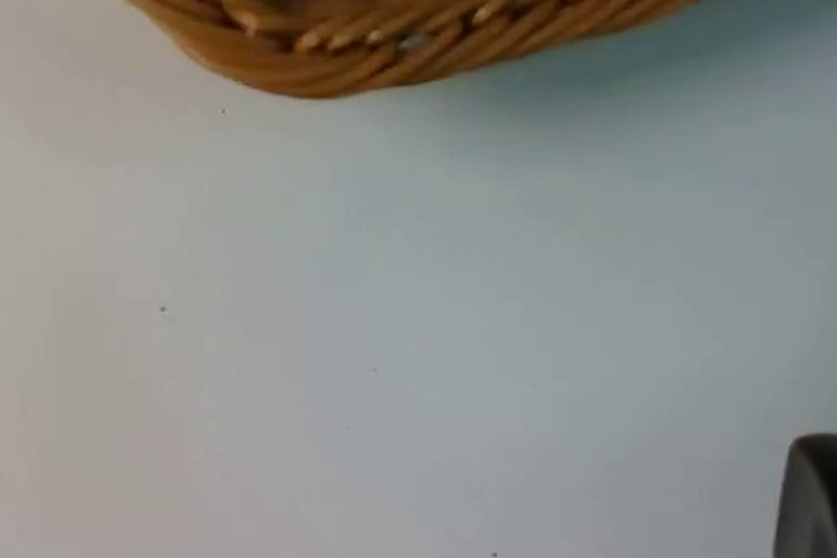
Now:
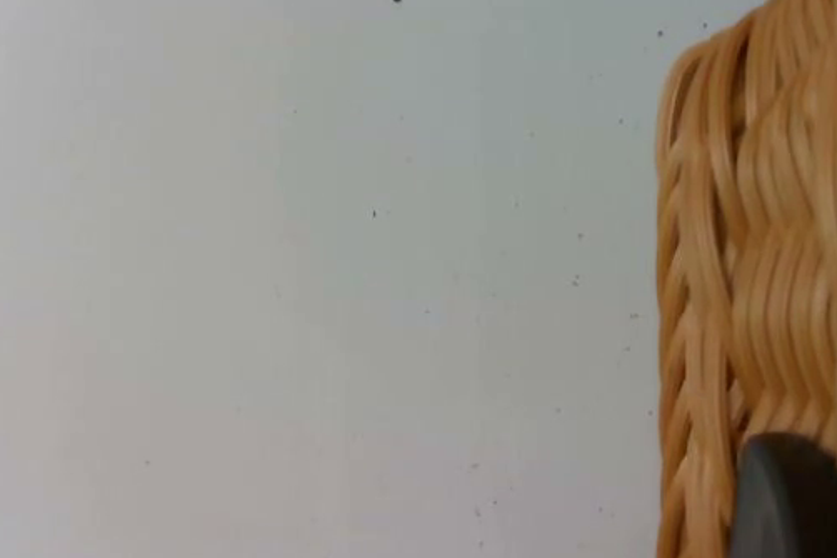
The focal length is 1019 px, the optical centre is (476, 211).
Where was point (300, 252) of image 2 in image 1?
out of view
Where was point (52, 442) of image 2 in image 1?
out of view
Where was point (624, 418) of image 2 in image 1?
out of view
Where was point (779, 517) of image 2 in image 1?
on the gripper
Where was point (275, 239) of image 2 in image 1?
out of view
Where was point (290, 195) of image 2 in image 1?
out of view
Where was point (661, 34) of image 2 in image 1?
out of view
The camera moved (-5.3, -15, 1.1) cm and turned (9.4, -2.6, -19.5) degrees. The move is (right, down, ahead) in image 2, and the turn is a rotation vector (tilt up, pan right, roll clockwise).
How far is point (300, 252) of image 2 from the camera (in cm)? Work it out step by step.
Match in image 1: out of view, so can't triangulate
Depth ≈ 23.5 cm
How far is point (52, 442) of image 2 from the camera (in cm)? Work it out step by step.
Match in image 1: out of view, so can't triangulate
Depth ≈ 21.3 cm
